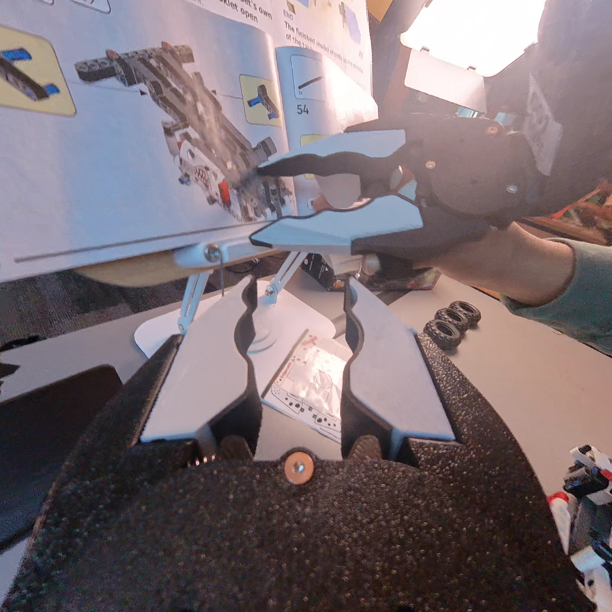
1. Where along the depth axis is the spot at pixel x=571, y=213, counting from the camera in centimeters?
258.6
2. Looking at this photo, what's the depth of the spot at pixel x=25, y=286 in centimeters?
123.6
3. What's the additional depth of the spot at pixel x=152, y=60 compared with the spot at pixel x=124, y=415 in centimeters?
7.0
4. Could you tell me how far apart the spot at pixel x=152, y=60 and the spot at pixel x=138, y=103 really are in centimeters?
2.5
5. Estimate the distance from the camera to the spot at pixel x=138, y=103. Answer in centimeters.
13.4
